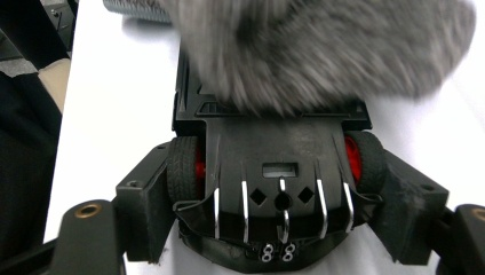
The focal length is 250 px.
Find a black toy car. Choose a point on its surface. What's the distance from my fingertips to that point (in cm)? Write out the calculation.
Where the fingertips would meet: pixel (261, 152), depth ≈ 11.2 cm
Black toy car: pixel (275, 180), depth ≈ 6.6 cm
Forward = object depth − fingertip depth = 6.6 − 11.2 = -4.6 cm
Right of the fingertips ≈ 0.0 cm
Down from the fingertips ≈ 0.5 cm
Straight-line distance = √(forward² + right² + down²) = √((-4.6)² + 0.0² + 0.5²) = 4.6 cm
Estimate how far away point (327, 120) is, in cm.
7.6
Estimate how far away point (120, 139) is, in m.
0.119
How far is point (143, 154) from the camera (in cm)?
11.5
